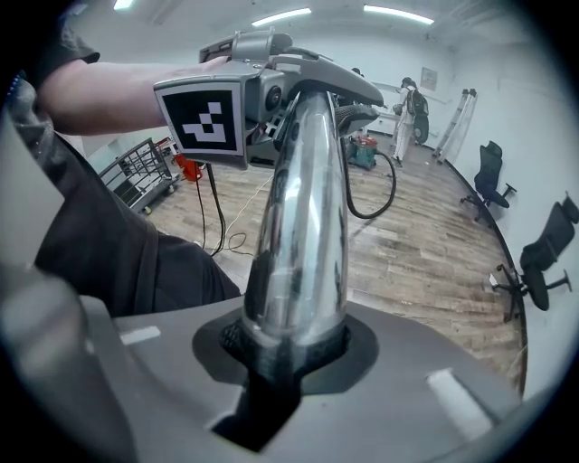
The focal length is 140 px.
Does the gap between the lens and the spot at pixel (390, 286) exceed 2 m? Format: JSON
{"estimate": false}
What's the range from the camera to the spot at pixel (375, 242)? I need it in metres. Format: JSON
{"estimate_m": 1.019}
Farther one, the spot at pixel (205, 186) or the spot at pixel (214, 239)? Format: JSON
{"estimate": "spot at pixel (205, 186)"}
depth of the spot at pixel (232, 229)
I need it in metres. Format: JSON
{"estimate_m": 1.247}
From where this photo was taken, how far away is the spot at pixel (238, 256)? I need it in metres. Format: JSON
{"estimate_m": 1.052}
